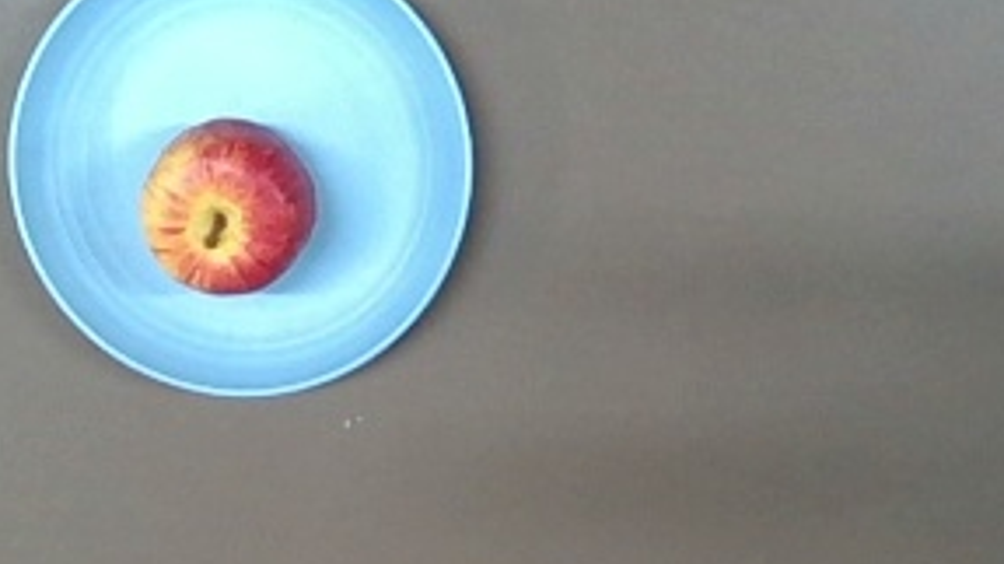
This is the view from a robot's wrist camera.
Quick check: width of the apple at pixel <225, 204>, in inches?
approx. 2.8 inches
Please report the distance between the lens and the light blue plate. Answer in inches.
approx. 23.2 inches
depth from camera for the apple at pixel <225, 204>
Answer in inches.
approx. 21.6 inches
